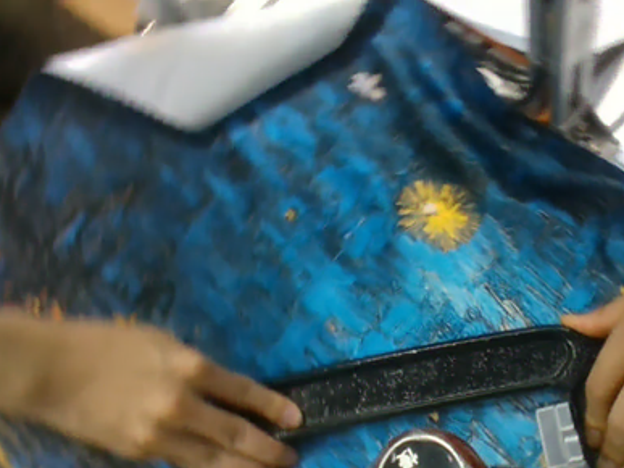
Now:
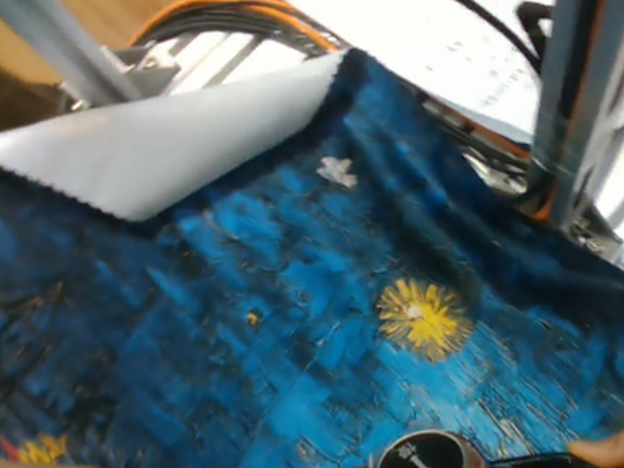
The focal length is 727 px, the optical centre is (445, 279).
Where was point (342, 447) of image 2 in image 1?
[365, 324]
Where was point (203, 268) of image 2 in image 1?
[250, 172]
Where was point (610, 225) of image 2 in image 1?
[608, 128]
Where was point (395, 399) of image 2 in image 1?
[411, 283]
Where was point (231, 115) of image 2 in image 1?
[272, 36]
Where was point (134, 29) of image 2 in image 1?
out of view
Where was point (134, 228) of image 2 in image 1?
[192, 138]
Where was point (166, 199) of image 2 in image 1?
[218, 112]
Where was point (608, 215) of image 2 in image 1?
[610, 122]
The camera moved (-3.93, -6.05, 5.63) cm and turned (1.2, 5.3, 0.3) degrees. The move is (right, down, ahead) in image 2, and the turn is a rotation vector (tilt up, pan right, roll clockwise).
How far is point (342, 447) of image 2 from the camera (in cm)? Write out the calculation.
Same point in image 1: (365, 324)
Lens distortion: small
With the camera's turn undone = (365, 324) rotated by (-1.2, -5.3, -0.3) degrees = (296, 341)
Parallax in y = 341 - 447 = -106 px
Pixels from centre = 341 - 279 = 62 px
Depth = (focal length × move down - pixels from centre × move ahead) / parallax = (727 × (-6.05) - 62 × 5.63) / (-106) = (-4398.35 - 349.06) / (-106) = -4747.41 / (-106) = 44.8 cm
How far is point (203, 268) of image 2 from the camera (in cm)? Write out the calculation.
Same point in image 1: (250, 172)
Lens distortion: small
With the camera's turn undone = (250, 172) rotated by (-1.2, -5.3, -0.3) degrees = (176, 186)
Parallax in y = 186 - 268 = -82 px
Pixels from centre = 186 - 279 = -93 px
Depth = (focal length × move down - pixels from centre × move ahead) / parallax = (727 × (-6.05) - (-93) × 5.63) / (-82) = (-4398.35 - (-523.59)) / (-82) = -3874.76 / (-82) = 47.3 cm
